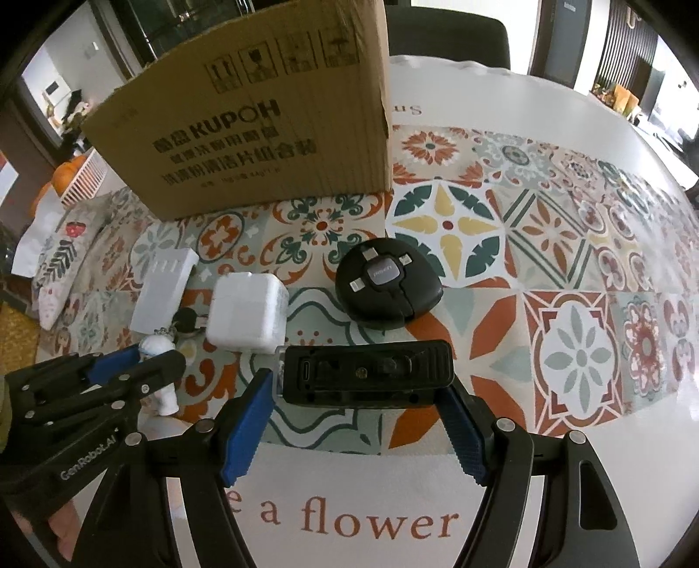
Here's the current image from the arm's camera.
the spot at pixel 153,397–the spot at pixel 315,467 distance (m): 0.111
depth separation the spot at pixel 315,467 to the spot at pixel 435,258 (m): 0.041
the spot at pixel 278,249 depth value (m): 0.189
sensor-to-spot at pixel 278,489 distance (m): 0.126
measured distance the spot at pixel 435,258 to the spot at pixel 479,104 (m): 0.263
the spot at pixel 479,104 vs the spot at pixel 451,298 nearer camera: spot at pixel 451,298
